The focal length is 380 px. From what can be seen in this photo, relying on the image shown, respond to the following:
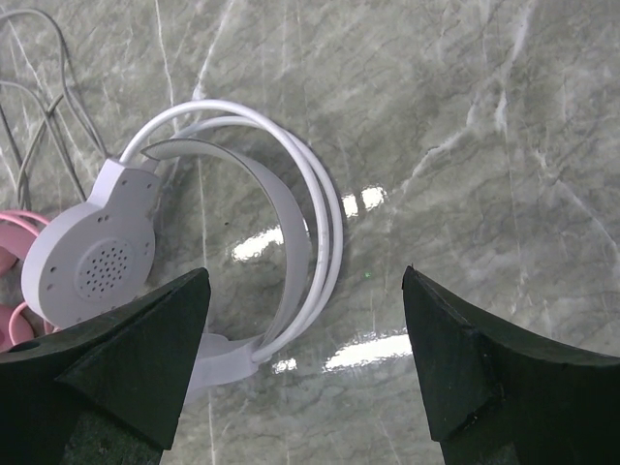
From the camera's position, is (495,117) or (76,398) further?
(495,117)

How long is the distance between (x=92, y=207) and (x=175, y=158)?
0.077 meters

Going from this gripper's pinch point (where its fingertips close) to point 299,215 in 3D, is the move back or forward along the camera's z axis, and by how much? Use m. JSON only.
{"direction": "forward", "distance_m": 0.108}

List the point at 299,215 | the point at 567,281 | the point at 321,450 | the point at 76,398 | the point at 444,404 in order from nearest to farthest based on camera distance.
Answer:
the point at 76,398, the point at 444,404, the point at 567,281, the point at 299,215, the point at 321,450

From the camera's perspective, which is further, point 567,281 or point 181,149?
point 181,149

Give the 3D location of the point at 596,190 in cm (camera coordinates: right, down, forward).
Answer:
(14.6, -2.1, 19.7)

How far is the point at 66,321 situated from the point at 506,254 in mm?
296

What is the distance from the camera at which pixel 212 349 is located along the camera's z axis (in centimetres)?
26.1

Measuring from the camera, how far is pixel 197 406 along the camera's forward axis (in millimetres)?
331

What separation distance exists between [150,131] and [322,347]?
0.194 m

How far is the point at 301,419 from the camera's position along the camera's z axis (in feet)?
0.942

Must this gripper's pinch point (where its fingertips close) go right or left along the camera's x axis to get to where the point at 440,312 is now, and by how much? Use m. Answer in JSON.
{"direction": "right", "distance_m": 0.039}

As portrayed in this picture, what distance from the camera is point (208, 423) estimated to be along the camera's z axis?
328 mm

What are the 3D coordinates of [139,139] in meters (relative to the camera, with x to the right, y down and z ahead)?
(-0.123, -0.063, 0.263)

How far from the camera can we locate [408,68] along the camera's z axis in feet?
0.755

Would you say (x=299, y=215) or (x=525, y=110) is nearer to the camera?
(x=525, y=110)

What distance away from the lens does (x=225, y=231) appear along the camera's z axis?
0.980 feet

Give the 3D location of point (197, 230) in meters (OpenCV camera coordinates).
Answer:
(-0.098, 0.000, 0.310)

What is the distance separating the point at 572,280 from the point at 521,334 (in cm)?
15.3

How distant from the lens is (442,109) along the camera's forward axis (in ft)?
0.736

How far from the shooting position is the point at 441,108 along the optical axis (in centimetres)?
22.5

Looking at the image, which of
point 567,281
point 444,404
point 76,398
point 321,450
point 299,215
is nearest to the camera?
point 76,398

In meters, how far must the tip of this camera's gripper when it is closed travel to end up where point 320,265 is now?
0.080

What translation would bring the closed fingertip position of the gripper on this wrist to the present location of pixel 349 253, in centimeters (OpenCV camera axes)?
(2.7, -0.3, 10.9)

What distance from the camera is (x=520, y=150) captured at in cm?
21.0

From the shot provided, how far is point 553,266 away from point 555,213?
0.029m

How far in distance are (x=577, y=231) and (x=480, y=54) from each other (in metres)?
0.111
